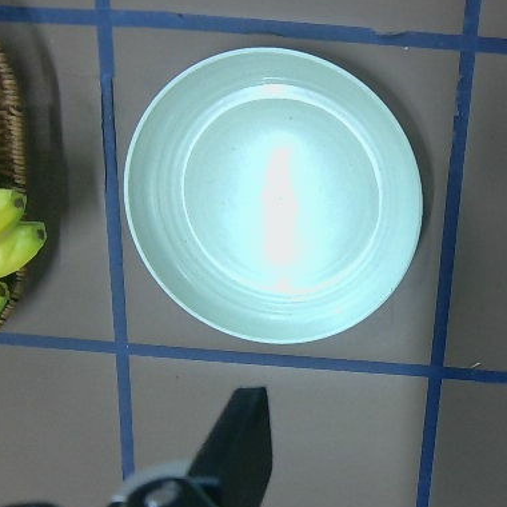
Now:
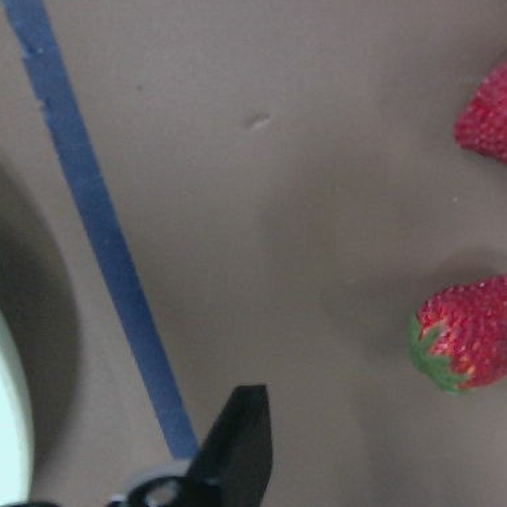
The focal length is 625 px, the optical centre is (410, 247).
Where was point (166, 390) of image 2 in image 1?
[448, 263]
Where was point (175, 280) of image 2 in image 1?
[473, 216]
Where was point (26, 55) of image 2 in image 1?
[458, 115]
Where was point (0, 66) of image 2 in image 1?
[447, 116]
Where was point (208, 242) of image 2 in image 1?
[493, 203]
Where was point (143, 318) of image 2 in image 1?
[454, 228]
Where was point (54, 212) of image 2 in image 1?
[440, 175]
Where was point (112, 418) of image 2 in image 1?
[421, 270]
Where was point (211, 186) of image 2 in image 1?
[504, 180]
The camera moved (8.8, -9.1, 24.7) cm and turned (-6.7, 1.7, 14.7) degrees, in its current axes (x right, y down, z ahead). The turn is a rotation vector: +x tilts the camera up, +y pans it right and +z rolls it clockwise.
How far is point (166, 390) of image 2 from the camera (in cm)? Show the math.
In image 1: (448, 263)
Lens distortion: small
Corrected for the turn = (448, 263) rotated by (6.7, -1.7, -14.7) degrees = (423, 183)
Shift in x = 423 - 166 = 257 px
Pixels from centre = 423 - 410 = 13 px
Depth = (focal length × move right - pixels from centre × move ahead) / shift = (625 × 8.8 - 13 × 24.7) / 257 = (5500 - 321.1) / 257 = 5178.9 / 257 = 20.2 cm
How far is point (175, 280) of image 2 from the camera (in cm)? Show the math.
In image 1: (473, 216)
Lens distortion: small
Corrected for the turn = (473, 216) rotated by (6.7, -1.7, -14.7) degrees = (436, 130)
Shift in x = 436 - 175 = 261 px
Pixels from centre = 436 - 410 = 26 px
Depth = (focal length × move right - pixels from centre × move ahead) / shift = (625 × 8.8 - 26 × 24.7) / 261 = (5500 - 642.2) / 261 = 4857.8 / 261 = 18.6 cm
